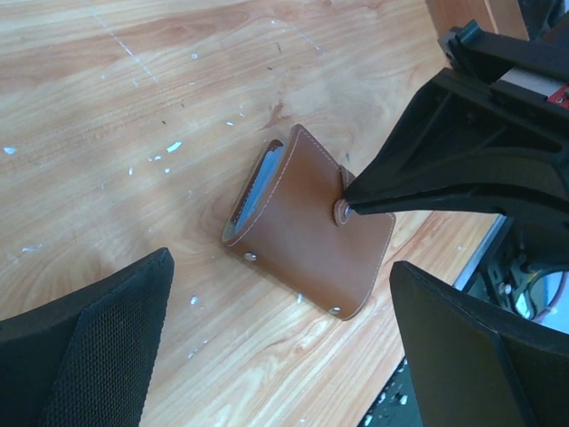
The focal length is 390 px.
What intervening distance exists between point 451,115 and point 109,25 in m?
0.171

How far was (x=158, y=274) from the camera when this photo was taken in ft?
0.437

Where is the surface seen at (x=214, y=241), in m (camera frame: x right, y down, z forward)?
(-0.037, 0.015, 0.208)

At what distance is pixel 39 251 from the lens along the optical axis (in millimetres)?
156

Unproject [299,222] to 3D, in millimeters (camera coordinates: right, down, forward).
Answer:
(8, 5, 217)

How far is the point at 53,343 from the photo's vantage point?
0.073 metres

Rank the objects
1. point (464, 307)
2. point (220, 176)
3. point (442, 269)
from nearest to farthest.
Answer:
point (464, 307) → point (220, 176) → point (442, 269)

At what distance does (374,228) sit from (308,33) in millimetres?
144

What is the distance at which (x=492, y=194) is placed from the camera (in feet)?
0.567

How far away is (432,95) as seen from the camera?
205 mm

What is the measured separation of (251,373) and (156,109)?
0.148m

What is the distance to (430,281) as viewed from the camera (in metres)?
0.116

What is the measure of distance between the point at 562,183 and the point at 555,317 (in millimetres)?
485

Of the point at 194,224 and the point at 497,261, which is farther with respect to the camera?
the point at 497,261

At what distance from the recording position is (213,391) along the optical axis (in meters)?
0.196

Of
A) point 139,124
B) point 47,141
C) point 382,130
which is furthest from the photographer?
point 382,130

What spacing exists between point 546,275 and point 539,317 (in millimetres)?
53

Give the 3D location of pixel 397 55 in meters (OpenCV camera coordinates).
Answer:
(0.100, -0.139, 0.345)

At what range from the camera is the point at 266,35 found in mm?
249

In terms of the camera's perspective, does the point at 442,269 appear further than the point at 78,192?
Yes

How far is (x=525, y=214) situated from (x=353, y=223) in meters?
0.097

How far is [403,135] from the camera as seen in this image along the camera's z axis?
0.709 feet

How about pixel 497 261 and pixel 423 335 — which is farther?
pixel 497 261
